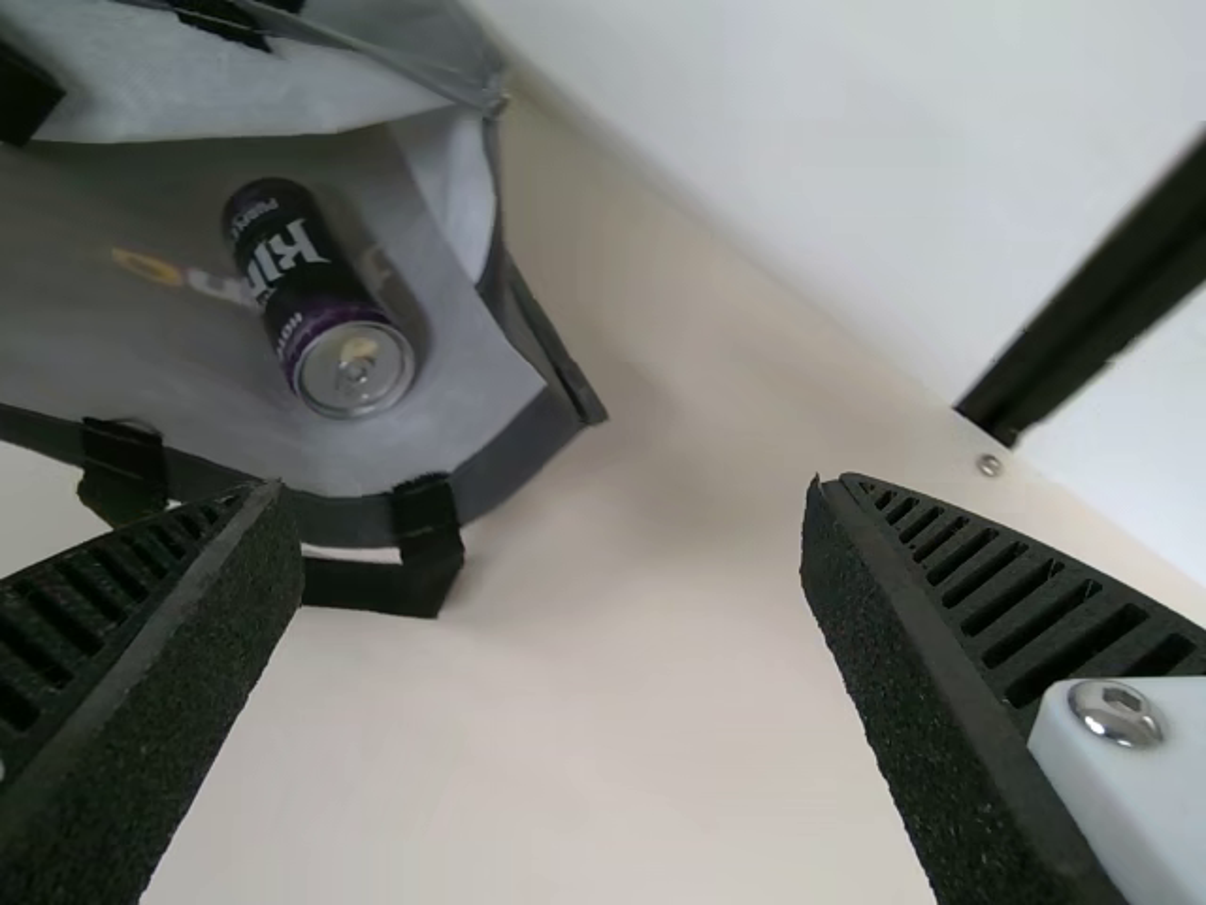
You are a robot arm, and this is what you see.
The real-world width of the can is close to 5 cm.
